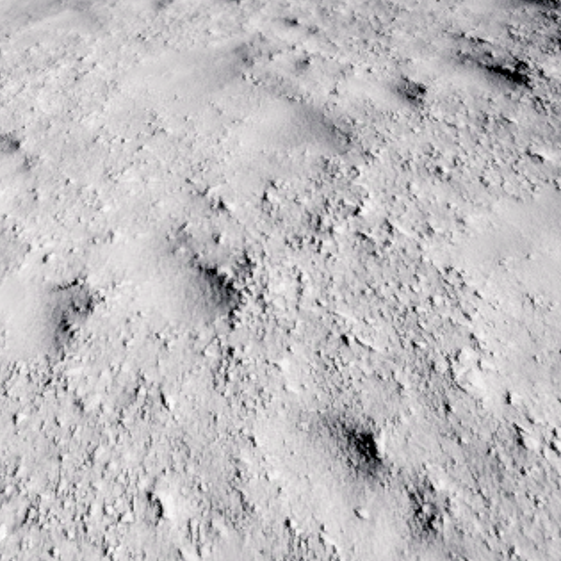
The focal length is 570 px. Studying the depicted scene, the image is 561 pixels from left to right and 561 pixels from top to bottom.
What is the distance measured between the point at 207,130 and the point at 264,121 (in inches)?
22.7

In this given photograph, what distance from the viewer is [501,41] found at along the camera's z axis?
6.66 metres

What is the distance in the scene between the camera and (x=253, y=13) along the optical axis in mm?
7545

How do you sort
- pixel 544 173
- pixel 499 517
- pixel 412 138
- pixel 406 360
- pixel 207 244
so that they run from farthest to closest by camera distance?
pixel 412 138, pixel 544 173, pixel 207 244, pixel 406 360, pixel 499 517

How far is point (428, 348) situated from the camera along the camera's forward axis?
12.6ft

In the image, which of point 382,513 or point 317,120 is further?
point 317,120

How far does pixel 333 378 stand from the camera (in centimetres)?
367

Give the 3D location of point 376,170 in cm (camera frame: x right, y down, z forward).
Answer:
(81, -98, 501)

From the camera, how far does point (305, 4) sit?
308 inches

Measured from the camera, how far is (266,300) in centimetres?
405

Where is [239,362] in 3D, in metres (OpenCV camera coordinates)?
(-0.28, 0.49, 3.72)

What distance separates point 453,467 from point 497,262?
1.57 m

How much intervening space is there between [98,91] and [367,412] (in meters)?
4.51

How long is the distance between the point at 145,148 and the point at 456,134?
2.91 m

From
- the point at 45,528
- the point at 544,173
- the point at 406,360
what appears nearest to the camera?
the point at 45,528

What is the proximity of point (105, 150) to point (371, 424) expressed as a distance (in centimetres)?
343

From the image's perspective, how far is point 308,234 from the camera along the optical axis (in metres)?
4.48

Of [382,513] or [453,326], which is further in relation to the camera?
[453,326]

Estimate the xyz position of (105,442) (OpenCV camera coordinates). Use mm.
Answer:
(-1013, 904, 3355)

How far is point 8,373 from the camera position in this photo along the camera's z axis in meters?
3.62

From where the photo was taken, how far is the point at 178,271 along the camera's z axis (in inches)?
166

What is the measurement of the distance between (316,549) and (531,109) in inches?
177

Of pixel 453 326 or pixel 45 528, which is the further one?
pixel 453 326
